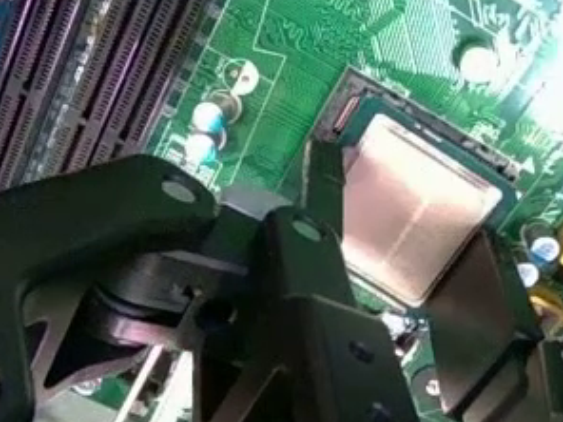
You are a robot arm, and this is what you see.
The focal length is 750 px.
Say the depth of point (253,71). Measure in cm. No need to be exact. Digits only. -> 16
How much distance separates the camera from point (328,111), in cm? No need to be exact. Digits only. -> 16
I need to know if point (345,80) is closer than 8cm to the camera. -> no
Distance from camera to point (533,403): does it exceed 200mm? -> no
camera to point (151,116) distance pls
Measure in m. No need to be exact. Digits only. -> 0.16
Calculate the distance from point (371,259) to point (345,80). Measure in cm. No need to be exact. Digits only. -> 4
